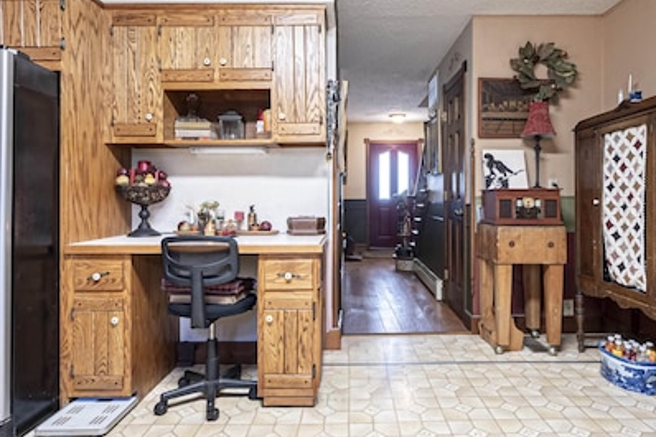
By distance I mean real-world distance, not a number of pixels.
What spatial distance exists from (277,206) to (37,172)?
140cm

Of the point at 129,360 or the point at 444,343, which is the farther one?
the point at 444,343

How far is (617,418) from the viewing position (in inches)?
90.6

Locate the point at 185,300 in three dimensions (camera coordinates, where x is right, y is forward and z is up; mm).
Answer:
(-742, 2506, -426)

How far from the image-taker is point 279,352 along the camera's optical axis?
8.24 feet

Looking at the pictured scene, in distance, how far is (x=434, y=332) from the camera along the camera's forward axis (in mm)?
3807

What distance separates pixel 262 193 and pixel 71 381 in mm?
1519

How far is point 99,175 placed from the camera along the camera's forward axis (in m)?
2.86

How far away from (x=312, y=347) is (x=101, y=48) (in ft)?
7.20

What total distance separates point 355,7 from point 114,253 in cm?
258

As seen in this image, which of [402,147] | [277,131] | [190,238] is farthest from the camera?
[402,147]

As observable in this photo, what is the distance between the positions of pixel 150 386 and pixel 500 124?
125 inches

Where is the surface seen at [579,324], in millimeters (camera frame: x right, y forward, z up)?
(1819, 3281, -754)

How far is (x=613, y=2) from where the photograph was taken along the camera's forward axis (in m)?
3.41

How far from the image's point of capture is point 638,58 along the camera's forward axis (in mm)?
3228

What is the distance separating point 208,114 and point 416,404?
2300 mm

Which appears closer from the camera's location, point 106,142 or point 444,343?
point 106,142

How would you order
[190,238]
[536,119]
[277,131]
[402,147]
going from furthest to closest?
[402,147] > [536,119] > [277,131] > [190,238]

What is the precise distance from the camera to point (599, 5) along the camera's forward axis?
3.47 m

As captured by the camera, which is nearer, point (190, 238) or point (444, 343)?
point (190, 238)

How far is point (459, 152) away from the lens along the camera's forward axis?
14.1ft

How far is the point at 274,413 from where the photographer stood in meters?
2.47

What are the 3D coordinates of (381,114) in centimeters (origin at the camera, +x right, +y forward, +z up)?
(101, 843, 194)
